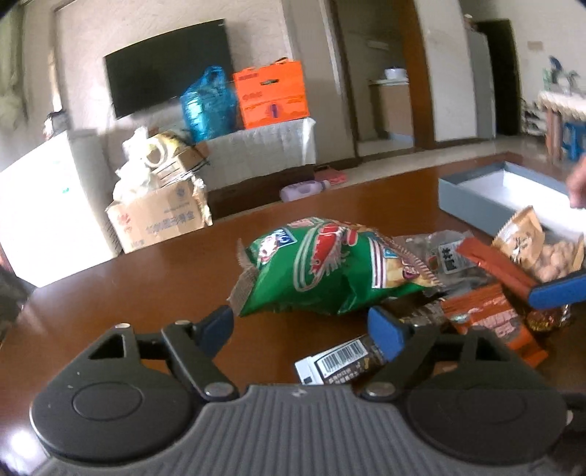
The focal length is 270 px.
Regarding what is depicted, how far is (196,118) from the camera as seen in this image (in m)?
1.448

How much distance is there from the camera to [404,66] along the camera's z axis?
3108mm

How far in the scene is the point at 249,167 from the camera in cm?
162.4

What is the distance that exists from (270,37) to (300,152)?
3.316 ft

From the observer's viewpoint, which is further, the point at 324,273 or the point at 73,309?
the point at 73,309

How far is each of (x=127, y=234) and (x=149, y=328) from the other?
1211 mm

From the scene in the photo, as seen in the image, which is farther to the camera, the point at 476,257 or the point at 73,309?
the point at 73,309

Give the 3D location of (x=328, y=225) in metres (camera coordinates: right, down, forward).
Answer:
(0.020, -0.016, 0.186)

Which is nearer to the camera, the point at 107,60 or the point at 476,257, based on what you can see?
the point at 476,257

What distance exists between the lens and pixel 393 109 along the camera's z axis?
2.956 metres

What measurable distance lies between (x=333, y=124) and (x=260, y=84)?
83.4cm

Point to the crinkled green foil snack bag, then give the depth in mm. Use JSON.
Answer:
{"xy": [322, 271], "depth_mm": 168}

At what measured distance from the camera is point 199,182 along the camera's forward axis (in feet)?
3.833

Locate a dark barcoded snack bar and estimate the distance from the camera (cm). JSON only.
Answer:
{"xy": [348, 361], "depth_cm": 14.7}

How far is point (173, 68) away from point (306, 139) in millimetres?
1085

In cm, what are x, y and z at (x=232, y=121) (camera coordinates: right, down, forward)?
(-42.2, -79.7, 156.3)

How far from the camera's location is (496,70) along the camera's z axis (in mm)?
2799

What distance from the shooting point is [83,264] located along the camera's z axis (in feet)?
4.135

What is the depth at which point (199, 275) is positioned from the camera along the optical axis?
0.294 metres
